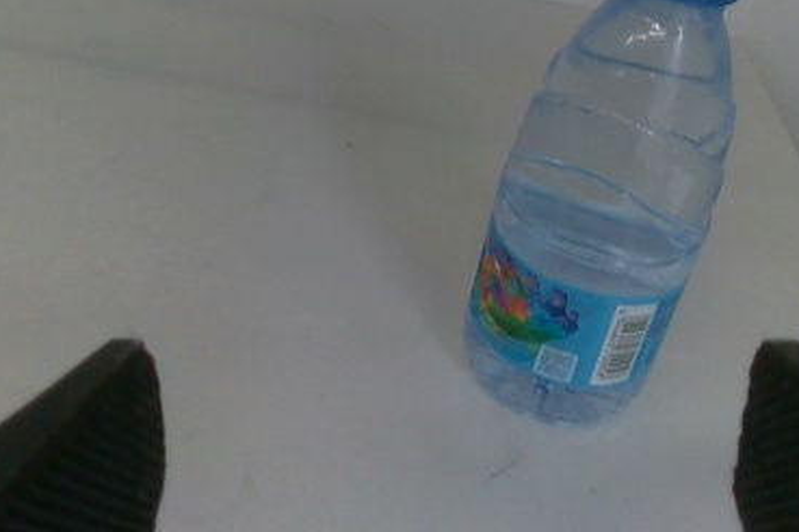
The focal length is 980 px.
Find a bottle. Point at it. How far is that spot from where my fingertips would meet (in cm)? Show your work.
Where the fingertips would meet: pixel (461, 401), depth ≈ 11.9 cm
Bottle: pixel (611, 178), depth ≈ 26.6 cm
Forward = object depth - fingertip depth = 26.6 - 11.9 = 14.7 cm
Right of the fingertips ≈ 4.9 cm
Down from the fingertips ≈ -2.1 cm
Distance = √(forward² + right² + down²) = √(14.7² + 4.9² + (-2.1)²) = 15.6 cm
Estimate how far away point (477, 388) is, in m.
0.328
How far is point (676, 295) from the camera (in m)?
0.291
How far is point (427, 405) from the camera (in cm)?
31.8
